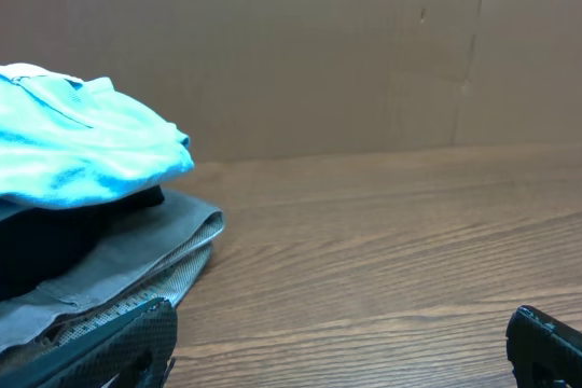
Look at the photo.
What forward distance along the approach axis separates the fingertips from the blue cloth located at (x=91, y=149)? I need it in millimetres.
153 millimetres

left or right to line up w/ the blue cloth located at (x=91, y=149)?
Left

